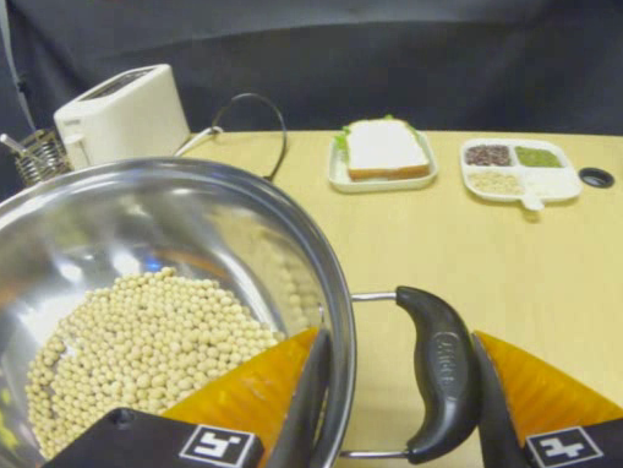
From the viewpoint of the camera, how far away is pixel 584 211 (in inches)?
15.52

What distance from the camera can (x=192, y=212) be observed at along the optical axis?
0.244m

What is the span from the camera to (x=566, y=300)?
0.309 meters

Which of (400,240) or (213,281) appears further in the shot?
(400,240)

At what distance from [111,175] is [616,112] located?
0.873 m

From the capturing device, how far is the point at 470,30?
58.1 cm

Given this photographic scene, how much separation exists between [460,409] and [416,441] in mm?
17

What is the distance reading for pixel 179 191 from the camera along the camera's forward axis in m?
0.244

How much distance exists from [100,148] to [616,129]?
95.8 centimetres

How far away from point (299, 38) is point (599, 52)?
59.5 cm

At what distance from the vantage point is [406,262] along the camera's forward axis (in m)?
0.395

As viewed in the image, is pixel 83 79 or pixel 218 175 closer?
pixel 218 175

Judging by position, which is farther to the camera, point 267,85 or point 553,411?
point 267,85

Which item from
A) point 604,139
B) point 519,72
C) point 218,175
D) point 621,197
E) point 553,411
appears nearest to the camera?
point 553,411

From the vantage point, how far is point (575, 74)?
1.889 ft

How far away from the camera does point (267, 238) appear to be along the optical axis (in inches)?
8.19

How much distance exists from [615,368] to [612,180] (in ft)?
1.087

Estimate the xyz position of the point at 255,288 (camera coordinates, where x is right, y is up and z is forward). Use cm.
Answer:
(-3.3, -3.6, 22.4)

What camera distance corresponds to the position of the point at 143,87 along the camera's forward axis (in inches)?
20.95

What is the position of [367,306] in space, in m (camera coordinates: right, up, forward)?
(0.049, -0.076, 0.350)

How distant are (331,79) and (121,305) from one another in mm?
633

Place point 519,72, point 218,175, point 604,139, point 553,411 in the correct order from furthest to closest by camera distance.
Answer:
1. point 519,72
2. point 604,139
3. point 218,175
4. point 553,411

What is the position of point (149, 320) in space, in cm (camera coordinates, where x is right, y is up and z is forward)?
(-10.1, -6.1, 22.3)
